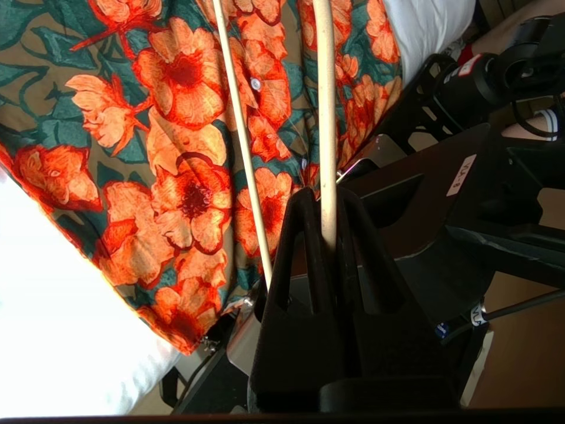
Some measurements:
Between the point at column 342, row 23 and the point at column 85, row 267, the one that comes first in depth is the point at column 85, row 267.
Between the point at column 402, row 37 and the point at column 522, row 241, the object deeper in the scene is the point at column 402, row 37.
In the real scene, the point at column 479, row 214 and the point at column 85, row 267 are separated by 0.31 m, point to point.
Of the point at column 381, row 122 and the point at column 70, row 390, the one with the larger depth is the point at column 381, row 122.
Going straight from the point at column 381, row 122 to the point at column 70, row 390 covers 0.49 m.
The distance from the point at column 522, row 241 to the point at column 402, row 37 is 0.45 m.
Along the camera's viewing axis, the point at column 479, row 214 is 0.24 m out.
